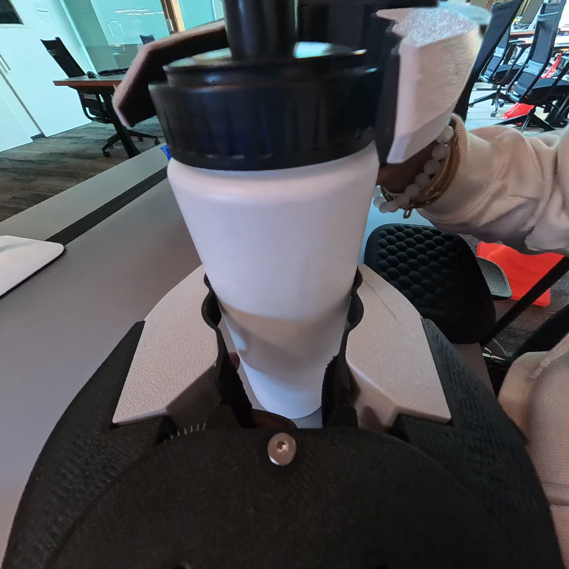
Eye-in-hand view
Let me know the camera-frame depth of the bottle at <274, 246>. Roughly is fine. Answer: The depth is 7 centimetres.
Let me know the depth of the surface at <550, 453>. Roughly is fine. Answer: The depth is 16 centimetres.
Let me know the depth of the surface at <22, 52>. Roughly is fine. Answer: The depth is 327 centimetres.
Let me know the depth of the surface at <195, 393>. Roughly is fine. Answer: The depth is 7 centimetres.
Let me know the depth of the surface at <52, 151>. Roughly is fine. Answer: The depth is 313 centimetres.
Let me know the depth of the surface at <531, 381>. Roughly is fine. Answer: The depth is 21 centimetres.
